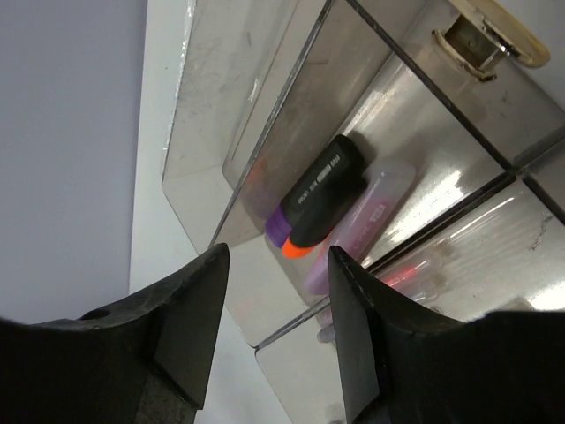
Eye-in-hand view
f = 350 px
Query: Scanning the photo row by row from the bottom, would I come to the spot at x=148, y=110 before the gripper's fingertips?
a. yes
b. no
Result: b.
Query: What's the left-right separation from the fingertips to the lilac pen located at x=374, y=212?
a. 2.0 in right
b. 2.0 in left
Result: a.
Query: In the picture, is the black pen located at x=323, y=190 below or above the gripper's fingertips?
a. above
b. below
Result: a.
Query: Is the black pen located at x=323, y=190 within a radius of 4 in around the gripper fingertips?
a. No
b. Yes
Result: b.
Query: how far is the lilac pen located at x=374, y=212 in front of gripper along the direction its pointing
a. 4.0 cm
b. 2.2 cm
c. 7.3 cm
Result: a.
